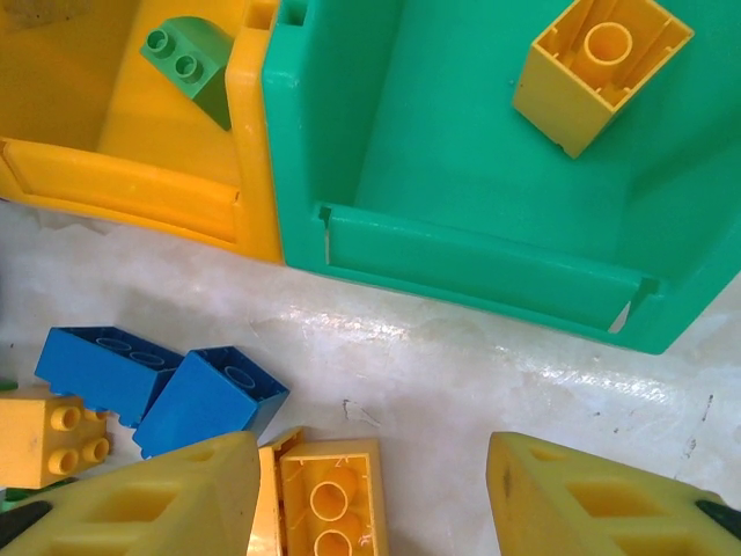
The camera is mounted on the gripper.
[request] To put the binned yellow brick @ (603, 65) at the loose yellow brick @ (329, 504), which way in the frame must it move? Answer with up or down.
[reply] down
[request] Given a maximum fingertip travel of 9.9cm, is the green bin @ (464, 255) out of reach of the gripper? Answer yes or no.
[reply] no
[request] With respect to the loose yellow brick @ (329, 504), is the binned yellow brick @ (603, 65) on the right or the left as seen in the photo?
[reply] right
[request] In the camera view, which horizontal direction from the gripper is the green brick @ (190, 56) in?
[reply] left
